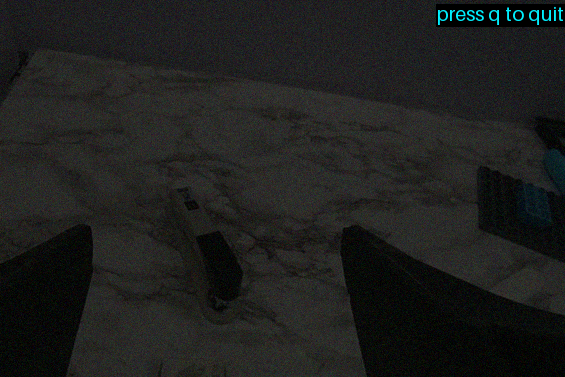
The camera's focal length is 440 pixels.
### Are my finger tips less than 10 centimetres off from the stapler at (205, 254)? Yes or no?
No

